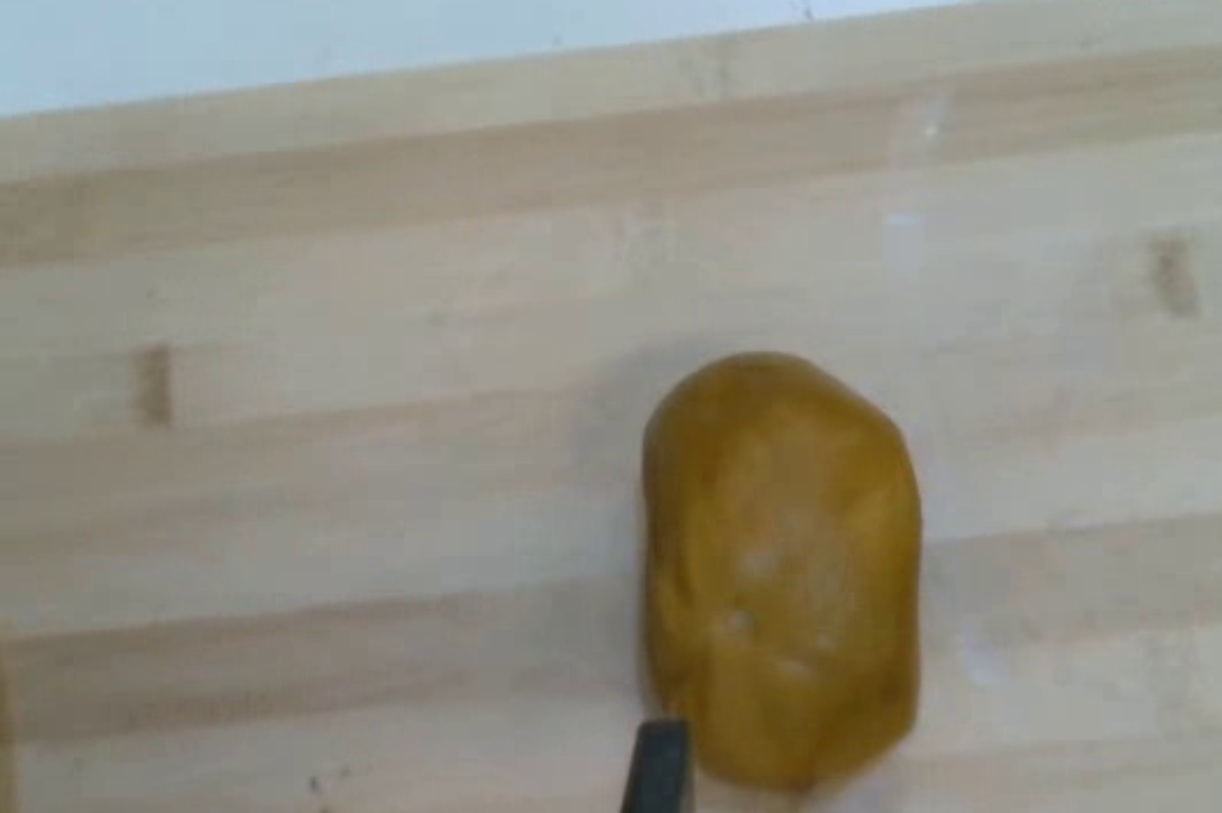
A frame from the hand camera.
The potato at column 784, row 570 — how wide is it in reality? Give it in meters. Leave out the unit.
0.055
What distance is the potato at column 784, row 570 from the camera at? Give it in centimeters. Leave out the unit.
26.7
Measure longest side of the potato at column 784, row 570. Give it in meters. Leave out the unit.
0.092
